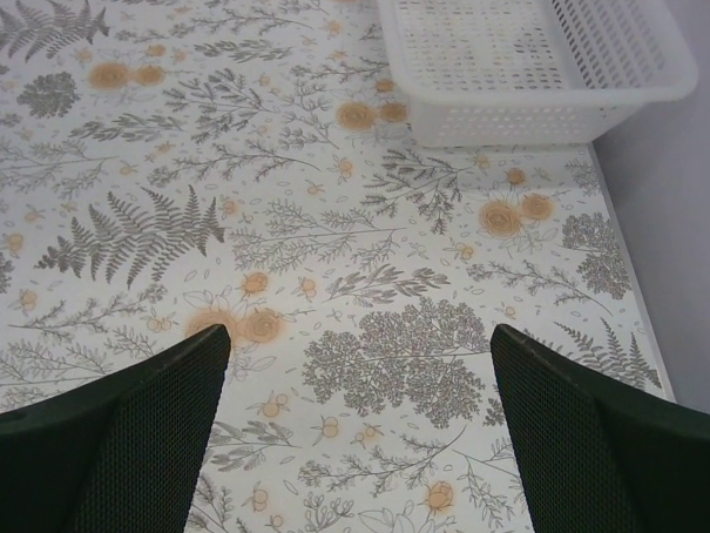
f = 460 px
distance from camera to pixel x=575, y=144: 48 centimetres
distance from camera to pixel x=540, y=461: 11 centimetres
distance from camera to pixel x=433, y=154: 46 centimetres
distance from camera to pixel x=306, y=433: 34 centimetres
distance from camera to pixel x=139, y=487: 9 centimetres
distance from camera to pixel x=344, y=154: 46 centimetres
